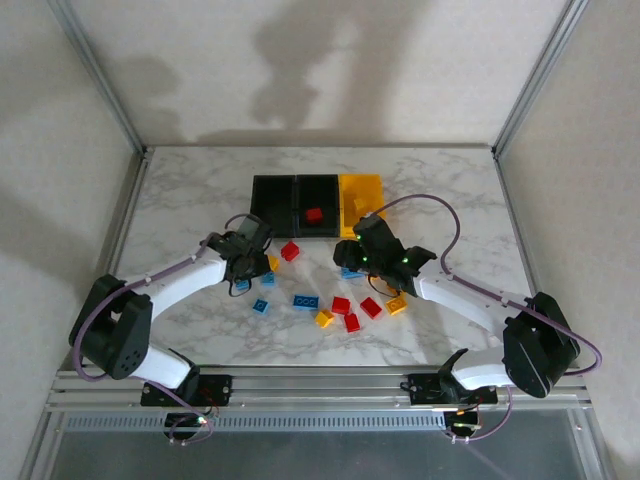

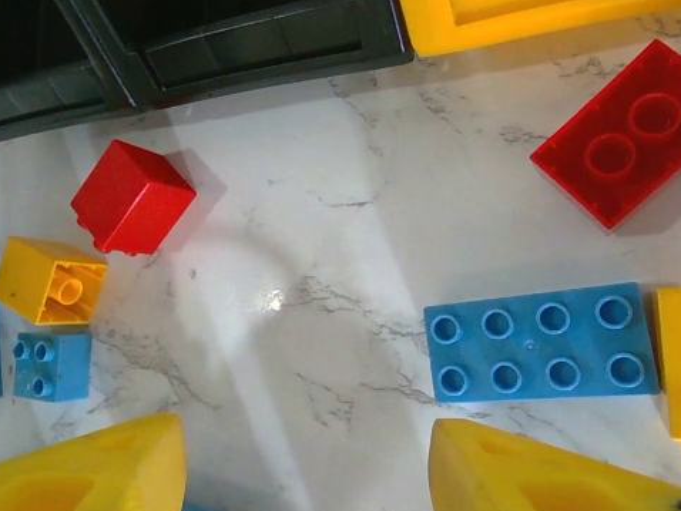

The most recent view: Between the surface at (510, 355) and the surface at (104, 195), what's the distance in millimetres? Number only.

176

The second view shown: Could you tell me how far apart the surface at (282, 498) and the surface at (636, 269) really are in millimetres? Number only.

154

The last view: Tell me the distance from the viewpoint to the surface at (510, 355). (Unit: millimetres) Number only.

177

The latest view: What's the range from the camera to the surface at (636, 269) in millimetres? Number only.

182

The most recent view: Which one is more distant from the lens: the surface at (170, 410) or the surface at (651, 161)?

surface at (170, 410)

